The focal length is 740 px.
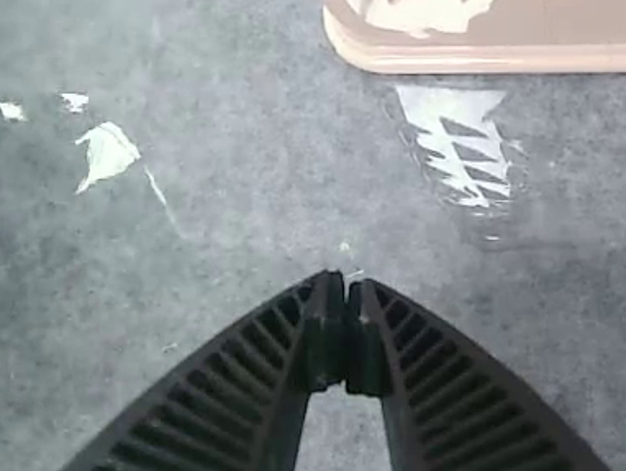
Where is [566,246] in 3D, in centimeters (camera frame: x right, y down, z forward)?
(5.5, 0.3, 15.7)

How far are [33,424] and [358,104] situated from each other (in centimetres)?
11.0

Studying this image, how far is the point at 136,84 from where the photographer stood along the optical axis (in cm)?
21.0

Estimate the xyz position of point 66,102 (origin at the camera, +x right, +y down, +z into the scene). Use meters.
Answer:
(-0.069, -0.038, 0.217)

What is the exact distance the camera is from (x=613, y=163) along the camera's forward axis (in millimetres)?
158

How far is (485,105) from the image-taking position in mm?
173

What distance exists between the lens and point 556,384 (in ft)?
0.497

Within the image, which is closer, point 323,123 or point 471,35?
point 471,35

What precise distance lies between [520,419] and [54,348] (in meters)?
0.137

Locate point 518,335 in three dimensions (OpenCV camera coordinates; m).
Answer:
(0.044, 0.022, 0.157)

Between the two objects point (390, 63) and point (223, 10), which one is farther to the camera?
point (223, 10)

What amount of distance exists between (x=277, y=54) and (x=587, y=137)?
0.276 feet

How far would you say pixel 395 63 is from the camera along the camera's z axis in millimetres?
178

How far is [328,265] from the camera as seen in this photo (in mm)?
176

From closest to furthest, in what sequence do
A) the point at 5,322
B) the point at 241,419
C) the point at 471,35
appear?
the point at 241,419 → the point at 471,35 → the point at 5,322

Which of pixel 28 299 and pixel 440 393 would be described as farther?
pixel 28 299

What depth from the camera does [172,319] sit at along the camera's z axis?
18.7 cm

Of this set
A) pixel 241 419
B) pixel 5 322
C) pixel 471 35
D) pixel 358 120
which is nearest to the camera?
pixel 241 419

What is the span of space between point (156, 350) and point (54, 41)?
3.95 inches

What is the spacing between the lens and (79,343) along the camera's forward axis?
194 mm

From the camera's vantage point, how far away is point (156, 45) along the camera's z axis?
0.212m

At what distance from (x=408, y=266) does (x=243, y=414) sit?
7.8 cm

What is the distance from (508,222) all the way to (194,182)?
8.2cm
